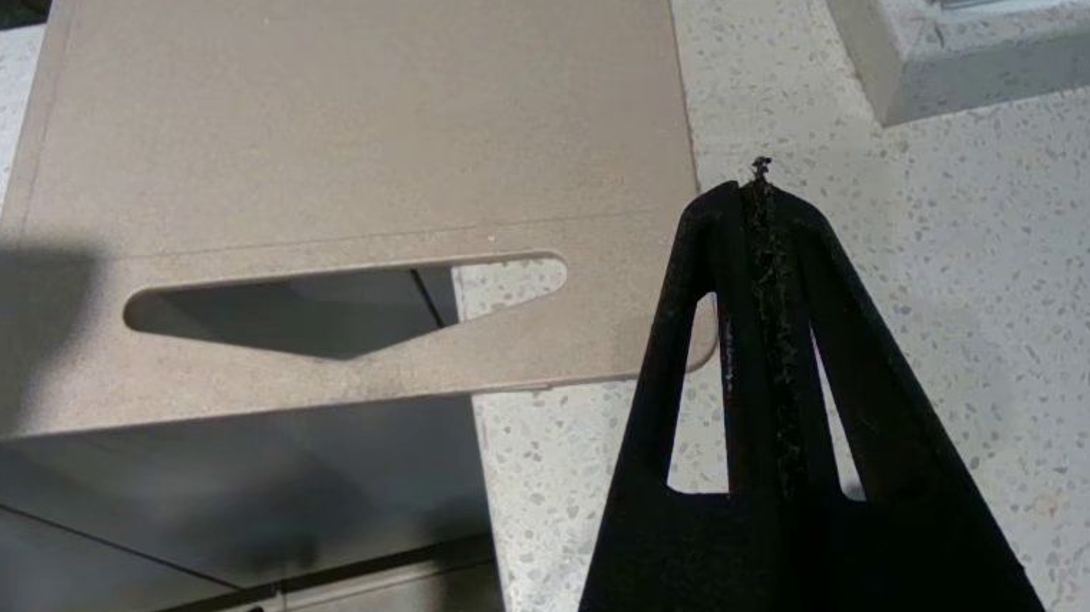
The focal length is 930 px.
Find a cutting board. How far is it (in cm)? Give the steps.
Location: (359, 42)
Opposite edges: (33, 83), (681, 83)
Size in the image = 681 − 33 = 648 px
Real size ≈ 25.1 cm
Distance from the camera = focal length × real size ÷ size in the image = 930 × 25.1 ÷ 648 = 36.0 cm
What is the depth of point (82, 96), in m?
0.35
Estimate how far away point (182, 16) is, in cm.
37.0
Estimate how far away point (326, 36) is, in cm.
36.6
